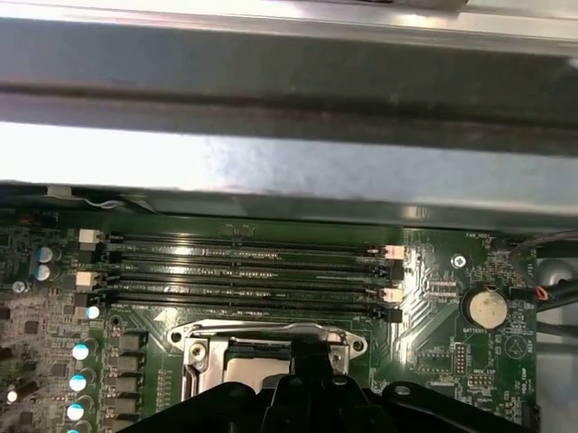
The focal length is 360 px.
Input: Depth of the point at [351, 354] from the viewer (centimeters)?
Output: 18.4
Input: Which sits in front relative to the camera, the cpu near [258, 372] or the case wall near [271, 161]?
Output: case wall
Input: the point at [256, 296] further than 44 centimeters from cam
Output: no
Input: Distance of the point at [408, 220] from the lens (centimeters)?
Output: 18.6
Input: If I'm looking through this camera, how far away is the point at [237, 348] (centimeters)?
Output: 18.0
